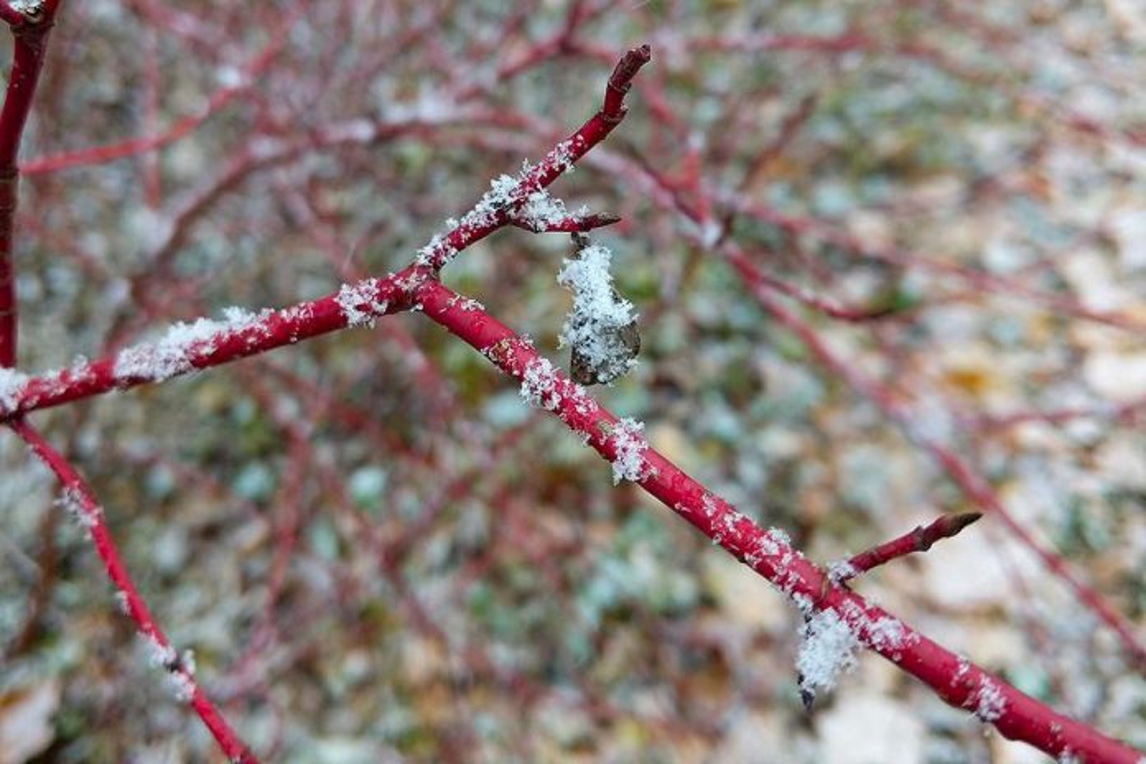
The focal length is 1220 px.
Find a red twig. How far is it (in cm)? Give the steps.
Pixel: (904, 545)
Endpoints: (832, 577), (980, 512)
Size in pixels = √((980 - 832)² + (577 - 512)²) = 162 px
Real size ≈ 2.4 cm
Depth = focal length · real size / size in pixels = 1220 · 2.4 / 162 = 18.1 cm
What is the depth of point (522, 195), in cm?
18.8
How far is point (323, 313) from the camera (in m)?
0.199
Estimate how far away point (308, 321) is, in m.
0.201
